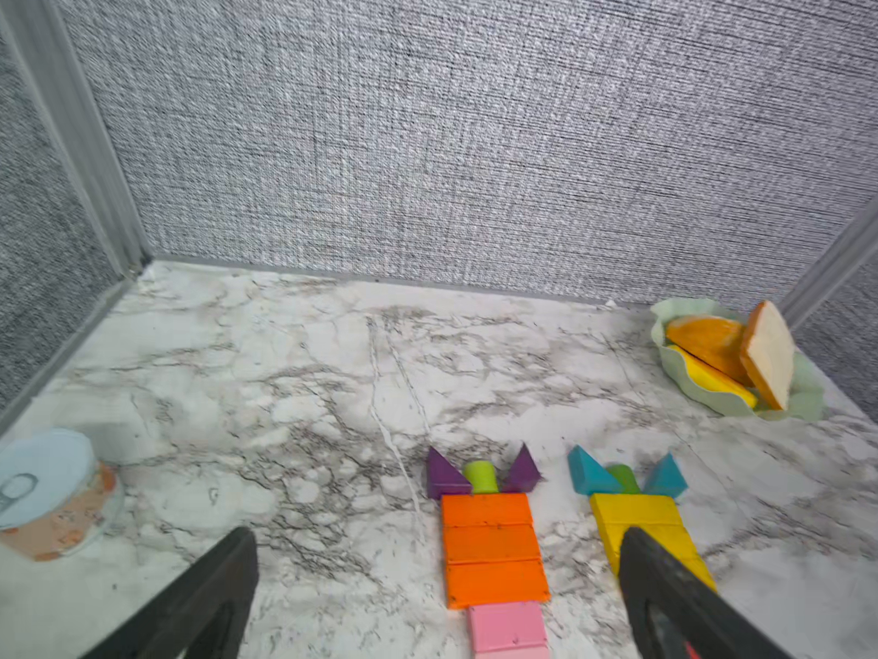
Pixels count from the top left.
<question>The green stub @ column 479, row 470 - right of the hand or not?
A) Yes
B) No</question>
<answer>A</answer>
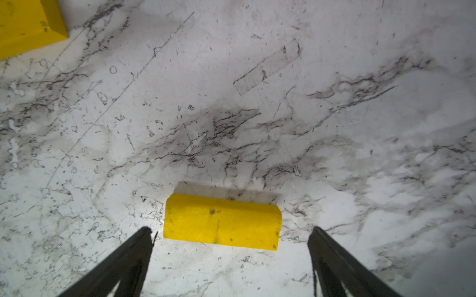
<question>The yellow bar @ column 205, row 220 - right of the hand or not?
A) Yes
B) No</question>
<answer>B</answer>
